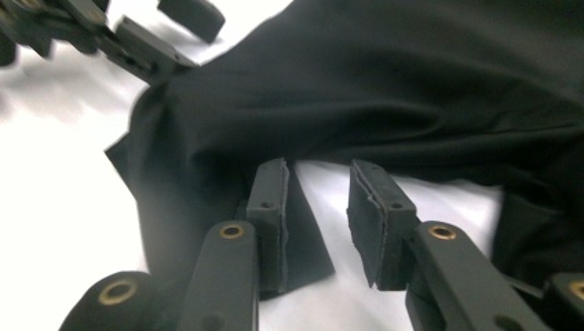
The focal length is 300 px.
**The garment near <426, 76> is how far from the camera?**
13.5 cm

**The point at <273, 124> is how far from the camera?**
13.1 cm

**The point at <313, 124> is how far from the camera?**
13.1 cm

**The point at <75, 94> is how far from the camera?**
19.5 cm

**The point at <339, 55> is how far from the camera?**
16.1 cm

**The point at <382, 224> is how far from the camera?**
7.3 cm

